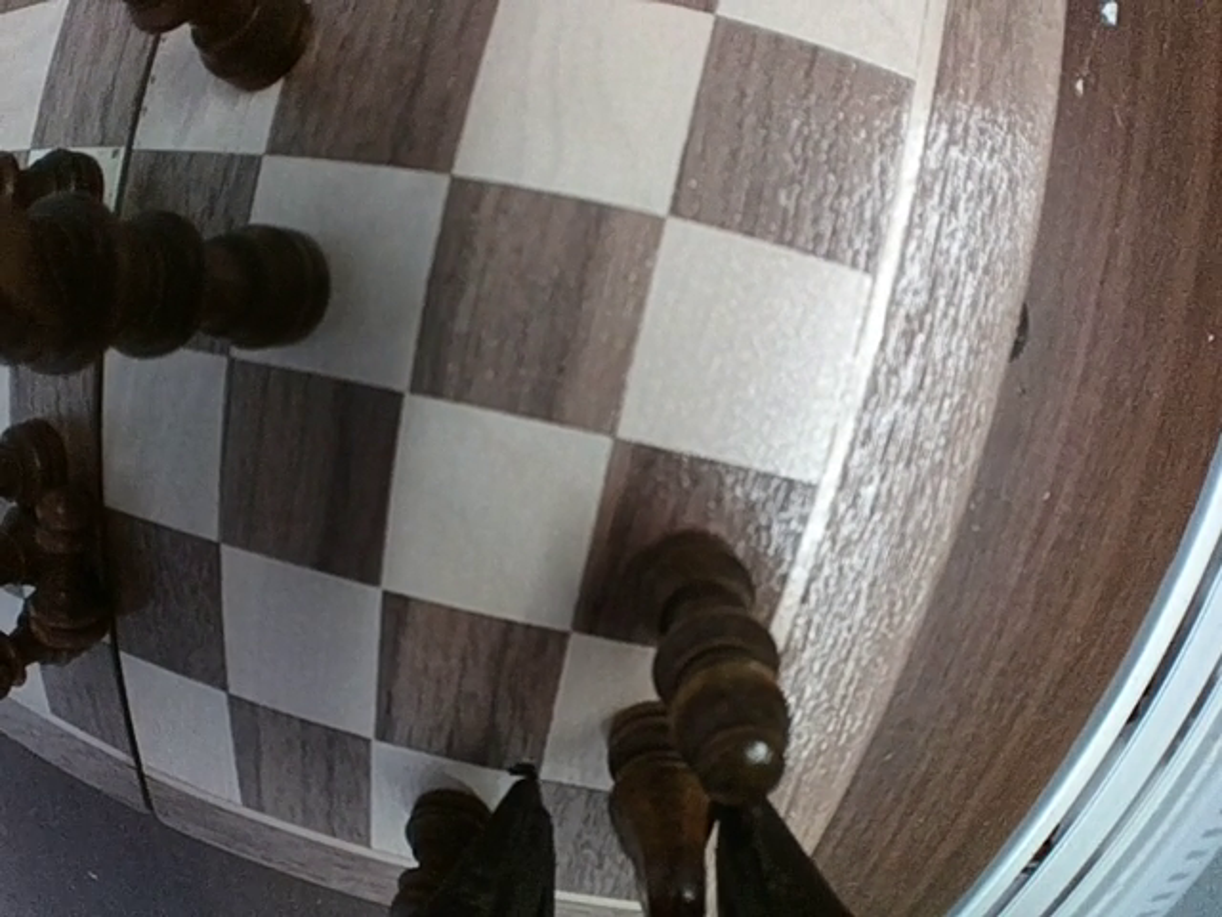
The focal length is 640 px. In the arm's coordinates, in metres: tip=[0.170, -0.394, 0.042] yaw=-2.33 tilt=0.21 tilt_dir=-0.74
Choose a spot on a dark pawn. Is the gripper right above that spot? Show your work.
Dark pawn: pixel (90, 281)
Where the gripper would land: (635, 810)
Offset right in the picture ≈ -0.045 m
Offset up in the picture ≈ 0.079 m
Picture right, in the arm's axes = (cos(yaw), sin(yaw)) = (cos(-2.33), sin(-2.33)) = (-0.688, -0.725)
Picture up, in the arm's axes = (-sin(yaw), cos(yaw)) = (0.725, -0.688)
Move = offset right * picture right + offset up * picture up = -0.045 * (-0.688, -0.725) + 0.079 * (0.725, -0.688) = (0.088, -0.022) m
New position = tip + move = (0.170, -0.394) + (0.088, -0.022) = (0.258, -0.416) m
Distance to move = sqrt(0.088^2 + (-0.022)^2) = 0.091 m
Lined up (within 0.02 m)? 0.091 >= 0.02, so no
